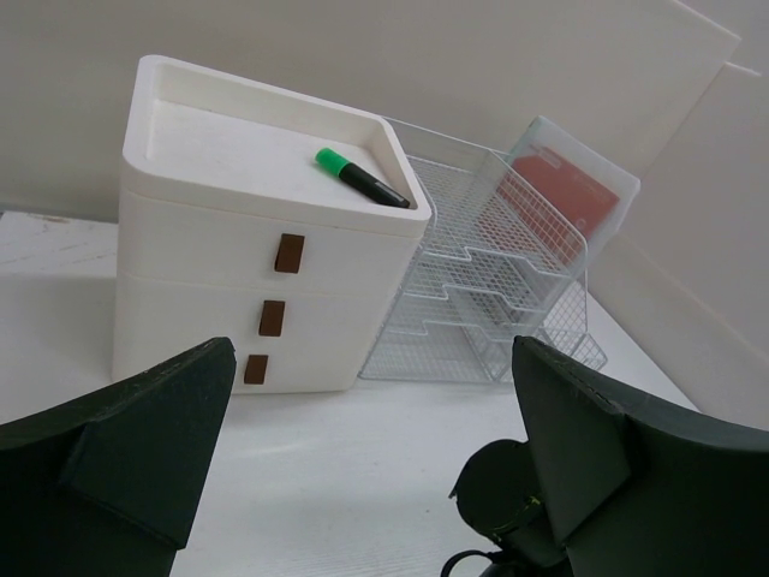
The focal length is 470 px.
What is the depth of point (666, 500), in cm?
6.6
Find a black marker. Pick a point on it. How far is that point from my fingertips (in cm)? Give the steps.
Where the fingertips would meet: at (369, 346), depth ≈ 14.9 cm
Black marker: at (338, 165), depth ≈ 46.9 cm
Ahead = object depth - fingertip depth = 46.9 - 14.9 = 32.0 cm
Right of the fingertips ≈ -4.4 cm
Down from the fingertips ≈ -14.6 cm
Total distance = √(ahead² + right² + down²) = √(32.0² + (-4.4)² + (-14.6)²) = 35.4 cm
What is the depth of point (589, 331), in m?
0.952
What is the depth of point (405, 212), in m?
0.443
